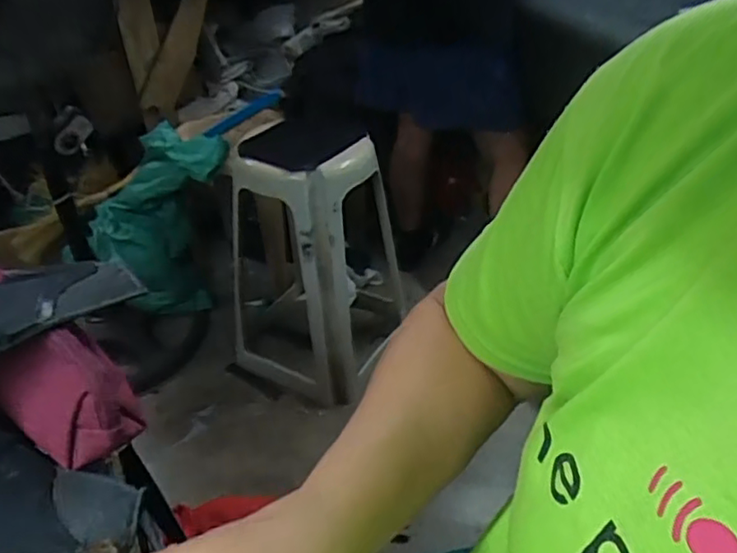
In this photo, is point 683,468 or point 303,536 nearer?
point 683,468

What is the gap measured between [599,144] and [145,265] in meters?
1.437

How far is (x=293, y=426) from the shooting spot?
1361 mm

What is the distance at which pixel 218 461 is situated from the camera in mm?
1323

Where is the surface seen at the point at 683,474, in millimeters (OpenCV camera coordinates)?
(101, 63, 195)

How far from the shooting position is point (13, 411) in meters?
0.443

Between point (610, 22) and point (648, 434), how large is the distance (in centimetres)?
116.5

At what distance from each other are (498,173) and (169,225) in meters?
0.780

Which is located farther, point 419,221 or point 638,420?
point 419,221

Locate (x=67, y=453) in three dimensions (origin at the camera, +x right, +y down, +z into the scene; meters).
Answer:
(-0.201, 0.119, 0.423)

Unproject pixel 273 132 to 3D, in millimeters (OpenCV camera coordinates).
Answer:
(-193, -293, 1276)

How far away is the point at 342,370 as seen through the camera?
1408mm

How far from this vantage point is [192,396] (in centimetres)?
147.8

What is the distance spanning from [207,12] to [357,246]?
2.378 ft

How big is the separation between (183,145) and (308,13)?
0.532 metres

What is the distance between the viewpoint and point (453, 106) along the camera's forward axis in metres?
1.450

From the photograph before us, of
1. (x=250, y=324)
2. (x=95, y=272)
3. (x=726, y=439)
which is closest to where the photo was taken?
(x=726, y=439)

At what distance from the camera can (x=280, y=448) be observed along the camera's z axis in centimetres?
133.9

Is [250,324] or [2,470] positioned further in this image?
[250,324]

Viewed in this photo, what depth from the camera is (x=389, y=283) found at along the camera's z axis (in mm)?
1750

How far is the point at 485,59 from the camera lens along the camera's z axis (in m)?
1.325

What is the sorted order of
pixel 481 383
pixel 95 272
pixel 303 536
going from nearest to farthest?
pixel 303 536 < pixel 481 383 < pixel 95 272

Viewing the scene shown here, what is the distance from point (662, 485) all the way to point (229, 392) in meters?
1.347
